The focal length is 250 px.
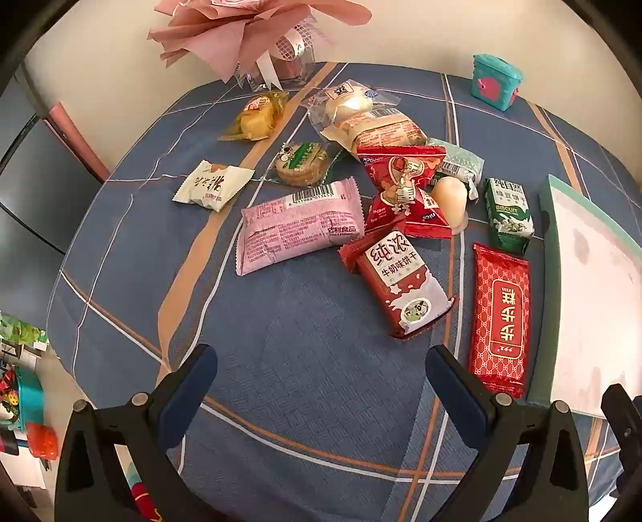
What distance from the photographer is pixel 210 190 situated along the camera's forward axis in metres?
0.230

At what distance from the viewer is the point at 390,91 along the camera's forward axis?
28.7 centimetres

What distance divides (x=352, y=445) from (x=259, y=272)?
0.152 m

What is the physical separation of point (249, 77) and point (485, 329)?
448 mm

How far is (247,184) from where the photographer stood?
0.813 feet

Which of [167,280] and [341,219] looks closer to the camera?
[341,219]

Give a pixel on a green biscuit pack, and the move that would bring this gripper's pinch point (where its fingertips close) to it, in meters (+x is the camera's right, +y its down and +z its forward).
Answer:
(509,215), offset (0.161, -0.086, 0.028)

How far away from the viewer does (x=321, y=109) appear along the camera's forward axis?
0.794 feet

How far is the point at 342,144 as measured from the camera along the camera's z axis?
0.217 meters

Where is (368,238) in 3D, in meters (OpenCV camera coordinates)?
(0.034, -0.026, 0.169)

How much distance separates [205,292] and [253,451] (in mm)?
138

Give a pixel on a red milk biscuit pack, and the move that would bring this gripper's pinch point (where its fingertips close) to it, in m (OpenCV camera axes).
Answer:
[397,281], offset (0.051, -0.031, 0.025)

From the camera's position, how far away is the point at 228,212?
235 millimetres

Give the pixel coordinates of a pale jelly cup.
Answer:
[452, 202]

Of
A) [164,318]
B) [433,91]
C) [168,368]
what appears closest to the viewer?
[168,368]

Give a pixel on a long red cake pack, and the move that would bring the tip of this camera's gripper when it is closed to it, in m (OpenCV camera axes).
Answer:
(500,317), offset (0.133, -0.004, 0.014)

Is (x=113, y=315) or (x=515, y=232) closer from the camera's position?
(x=515, y=232)

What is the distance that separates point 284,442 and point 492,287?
0.630 feet

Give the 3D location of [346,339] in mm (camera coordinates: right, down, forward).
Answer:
(19, 45, 170)

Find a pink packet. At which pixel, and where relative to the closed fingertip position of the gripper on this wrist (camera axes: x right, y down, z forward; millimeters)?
[299,227], offset (-15, -70, 45)

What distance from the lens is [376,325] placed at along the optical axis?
170 mm

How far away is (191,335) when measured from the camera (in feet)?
0.613

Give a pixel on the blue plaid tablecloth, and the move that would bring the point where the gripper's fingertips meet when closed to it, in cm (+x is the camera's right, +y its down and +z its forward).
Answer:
[305,361], offset (-1.0, 2.6, 3.7)
